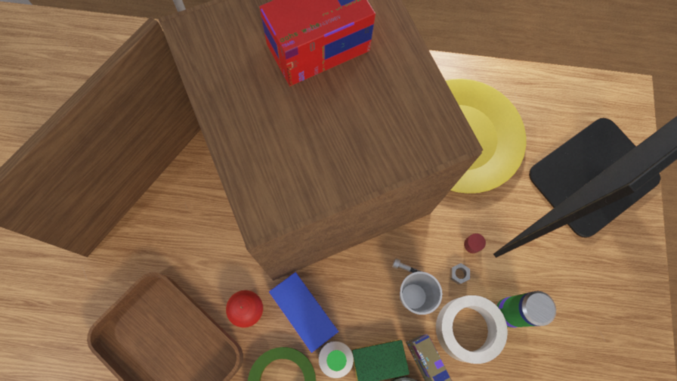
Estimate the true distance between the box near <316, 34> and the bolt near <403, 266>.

about 471 mm

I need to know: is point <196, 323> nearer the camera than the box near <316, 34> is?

no

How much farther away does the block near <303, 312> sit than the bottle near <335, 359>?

about 113 mm

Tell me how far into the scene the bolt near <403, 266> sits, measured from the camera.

about 898 mm

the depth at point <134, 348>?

about 855 mm

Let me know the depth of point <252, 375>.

about 829 mm

